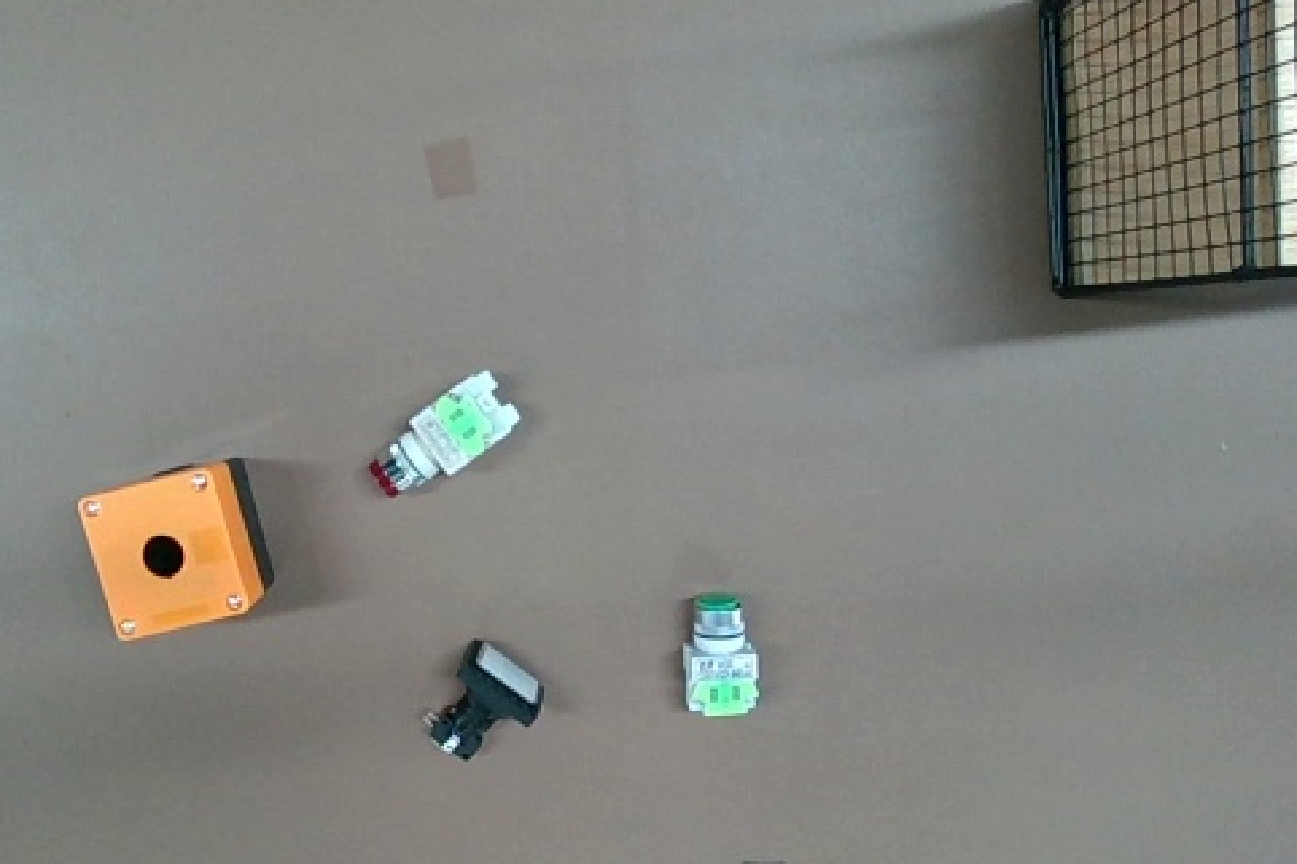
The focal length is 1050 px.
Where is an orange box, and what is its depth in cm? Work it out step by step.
Location: (176, 536)
Edge pixels: (158, 476), (197, 622)
Apparent span = √((197 - 158)² + (622 - 476)²) = 151 px
Real span ≈ 7.7 cm
Distance from the camera = focal length · real span / apparent span = 1050 · 7.7 / 151 = 53.5 cm
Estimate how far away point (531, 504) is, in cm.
58.6
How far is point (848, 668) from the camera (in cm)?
59.9
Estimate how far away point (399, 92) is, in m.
0.553
